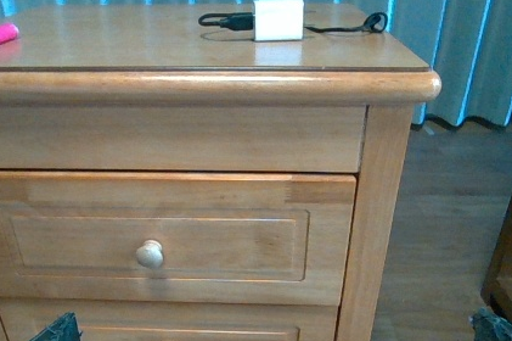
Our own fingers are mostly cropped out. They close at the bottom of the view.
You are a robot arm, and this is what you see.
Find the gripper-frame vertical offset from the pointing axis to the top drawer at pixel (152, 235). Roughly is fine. down by 18 cm
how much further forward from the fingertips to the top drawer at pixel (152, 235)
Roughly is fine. 31 cm
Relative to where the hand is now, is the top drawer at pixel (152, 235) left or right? left
